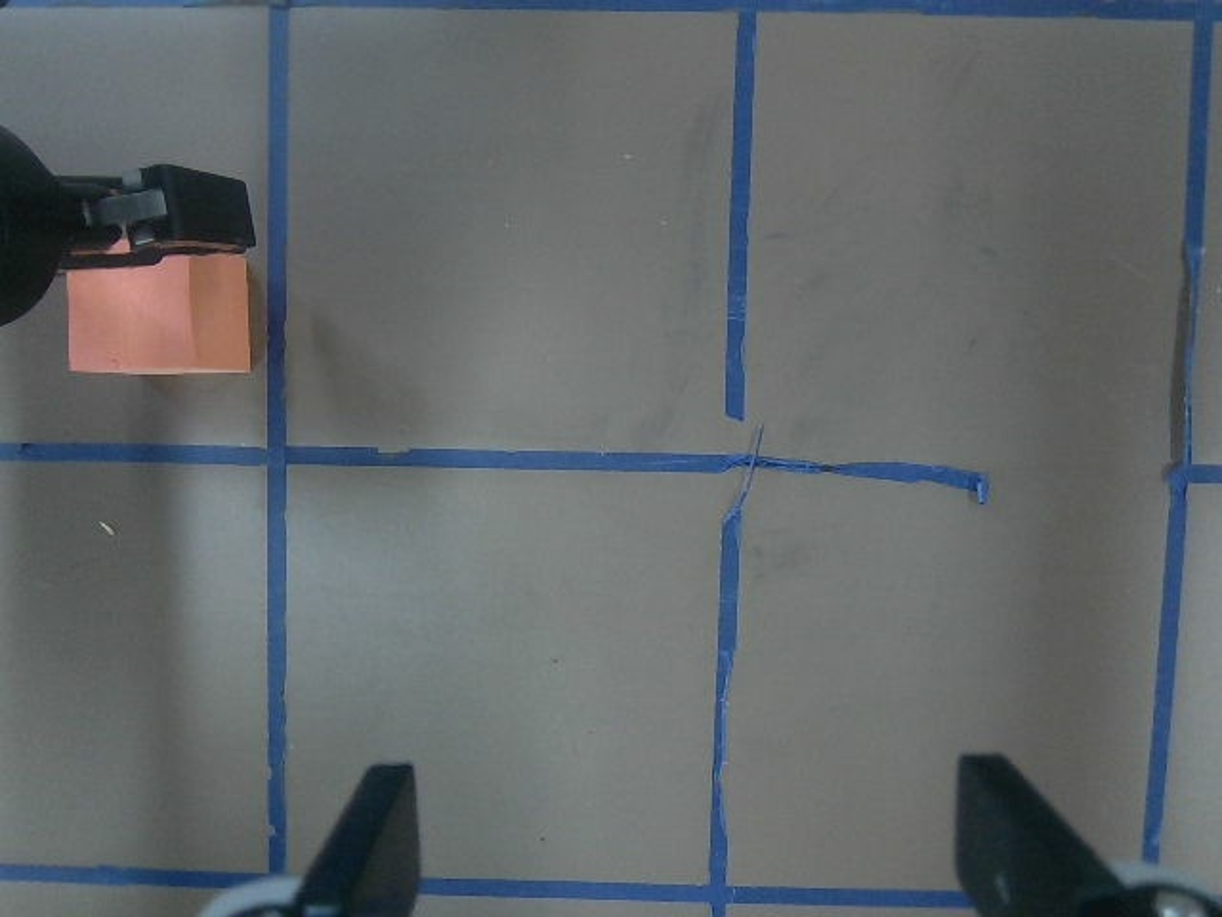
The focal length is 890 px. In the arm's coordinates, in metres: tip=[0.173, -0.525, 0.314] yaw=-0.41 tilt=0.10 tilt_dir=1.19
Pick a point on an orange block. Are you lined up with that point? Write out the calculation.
Orange block: pixel (172, 316)
Where the gripper would land: (645, 566)
Offset right in the picture: about -0.219 m
Offset up in the picture: about 0.130 m
Picture right, in the arm's axes = (cos(yaw), sin(yaw)) = (cos(-0.41), sin(-0.41)) = (0.917, -0.399)
Picture up, in the arm's axes = (-sin(yaw), cos(yaw)) = (0.399, 0.917)
Move = offset right * picture right + offset up * picture up = -0.219 * (0.917, -0.399) + 0.130 * (0.399, 0.917) = (-0.149, 0.207) m
New position = tip + move = (0.173, -0.525) + (-0.149, 0.207) = (0.024, -0.318) m
Length of the move = sqrt((-0.149)^2 + 0.207^2) = 0.255 m
Lined up (within 0.02 m)? 0.255 >= 0.02, so no
